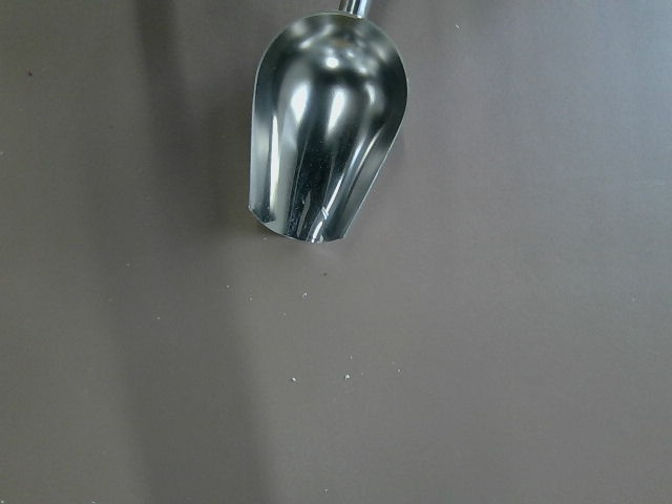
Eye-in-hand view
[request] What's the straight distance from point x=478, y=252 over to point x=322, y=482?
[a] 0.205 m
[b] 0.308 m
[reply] [a]
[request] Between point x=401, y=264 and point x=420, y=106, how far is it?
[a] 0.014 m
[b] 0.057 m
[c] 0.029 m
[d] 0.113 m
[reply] [d]
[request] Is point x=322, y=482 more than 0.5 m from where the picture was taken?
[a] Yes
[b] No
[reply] [b]
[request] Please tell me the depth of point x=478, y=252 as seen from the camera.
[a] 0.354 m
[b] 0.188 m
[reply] [a]
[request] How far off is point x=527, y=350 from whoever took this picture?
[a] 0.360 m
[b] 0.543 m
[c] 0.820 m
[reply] [a]
